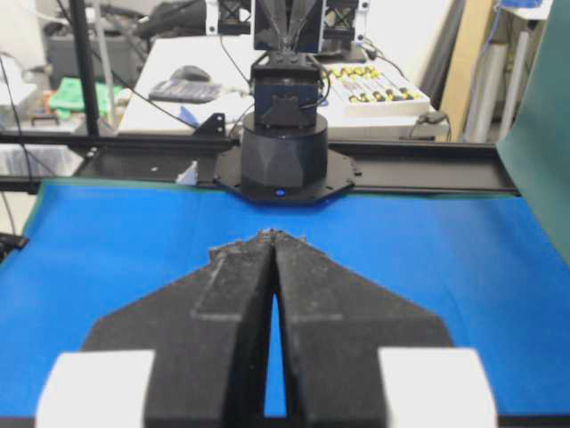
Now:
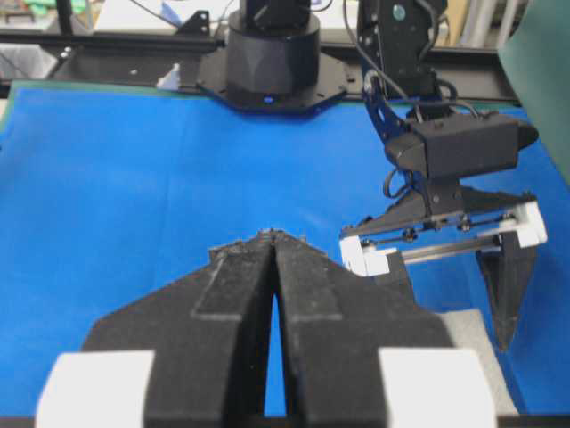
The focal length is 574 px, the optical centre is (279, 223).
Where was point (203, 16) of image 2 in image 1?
[219, 118]
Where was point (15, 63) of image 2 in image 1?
[43, 162]
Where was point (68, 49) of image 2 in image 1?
[94, 149]
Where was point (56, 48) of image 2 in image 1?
[82, 148]
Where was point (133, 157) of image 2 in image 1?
[153, 247]
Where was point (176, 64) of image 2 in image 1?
[194, 161]
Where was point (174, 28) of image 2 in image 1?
[192, 129]
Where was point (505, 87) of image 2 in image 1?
[505, 179]
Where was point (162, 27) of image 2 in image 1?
[181, 128]
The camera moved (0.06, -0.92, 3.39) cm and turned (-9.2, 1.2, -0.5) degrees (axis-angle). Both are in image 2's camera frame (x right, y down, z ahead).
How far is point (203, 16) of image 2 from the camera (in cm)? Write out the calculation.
Match in image 1: (219, 118)
Lens distortion: small
Corrected for the turn = (219, 118) rotated by (9.2, -1.2, 0.5) degrees = (205, 18)
Parallax in x = 205 - 203 = 2 px, too small to triangulate
Estimated depth: about 96.6 cm
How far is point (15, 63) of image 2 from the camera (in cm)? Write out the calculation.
Match in image 1: (43, 162)
Lens distortion: small
Corrected for the turn = (43, 162) rotated by (9.2, -1.2, 0.5) degrees = (22, 63)
Parallax in x = 22 - 15 = 7 px, too small to triangulate
Estimated depth: about 95.3 cm
